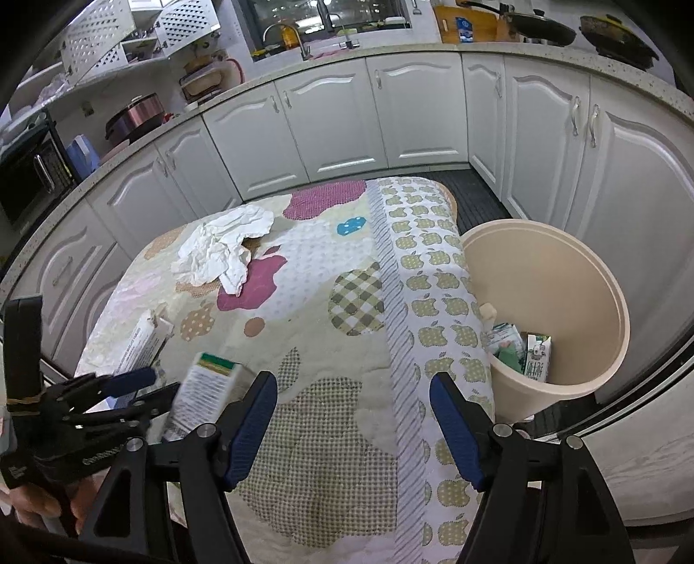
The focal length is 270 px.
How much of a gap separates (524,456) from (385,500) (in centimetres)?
10.4

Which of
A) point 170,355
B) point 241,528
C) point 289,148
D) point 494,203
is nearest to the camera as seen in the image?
point 241,528

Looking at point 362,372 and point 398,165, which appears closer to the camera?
point 362,372

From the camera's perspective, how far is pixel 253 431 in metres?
0.083

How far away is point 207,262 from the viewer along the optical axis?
0.936ft

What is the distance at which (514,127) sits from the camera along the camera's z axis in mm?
673

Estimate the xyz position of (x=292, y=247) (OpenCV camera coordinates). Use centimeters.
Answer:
(-6.1, -6.9, 28.6)

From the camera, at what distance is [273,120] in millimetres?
1130

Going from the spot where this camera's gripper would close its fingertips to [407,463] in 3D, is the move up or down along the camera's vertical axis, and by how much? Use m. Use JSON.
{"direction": "down", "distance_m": 0.056}

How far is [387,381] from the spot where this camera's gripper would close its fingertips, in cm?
5.2

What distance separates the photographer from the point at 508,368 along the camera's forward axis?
8.45 inches

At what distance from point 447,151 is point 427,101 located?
32.7cm

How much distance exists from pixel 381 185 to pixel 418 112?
1.212 meters

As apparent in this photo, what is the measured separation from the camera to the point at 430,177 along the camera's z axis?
1308 millimetres

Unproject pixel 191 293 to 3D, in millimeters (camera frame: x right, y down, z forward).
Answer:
(-190, -20, 286)

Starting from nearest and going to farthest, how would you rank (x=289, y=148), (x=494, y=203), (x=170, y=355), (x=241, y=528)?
(x=241, y=528) < (x=170, y=355) < (x=494, y=203) < (x=289, y=148)

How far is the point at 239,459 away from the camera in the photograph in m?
0.068

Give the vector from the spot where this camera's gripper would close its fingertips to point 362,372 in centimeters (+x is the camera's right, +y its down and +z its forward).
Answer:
(0.9, 0.7, 5.3)

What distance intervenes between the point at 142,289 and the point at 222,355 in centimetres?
26.0

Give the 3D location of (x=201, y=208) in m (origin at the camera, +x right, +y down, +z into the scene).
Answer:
(-0.727, -0.501, 1.120)

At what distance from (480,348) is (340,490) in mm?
131

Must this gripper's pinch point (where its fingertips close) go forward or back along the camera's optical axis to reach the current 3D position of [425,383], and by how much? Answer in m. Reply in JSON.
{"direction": "forward", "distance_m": 0.033}

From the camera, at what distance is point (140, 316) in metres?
0.294

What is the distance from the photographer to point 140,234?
74.6cm

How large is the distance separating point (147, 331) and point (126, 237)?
774mm

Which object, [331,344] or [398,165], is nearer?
[331,344]
